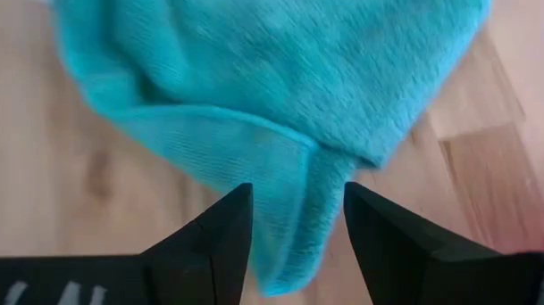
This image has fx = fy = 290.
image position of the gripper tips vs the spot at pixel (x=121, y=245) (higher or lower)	higher
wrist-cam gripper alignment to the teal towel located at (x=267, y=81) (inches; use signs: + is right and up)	-0.6, +1.3
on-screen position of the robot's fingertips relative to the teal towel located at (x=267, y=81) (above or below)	below
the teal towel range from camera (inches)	6.5
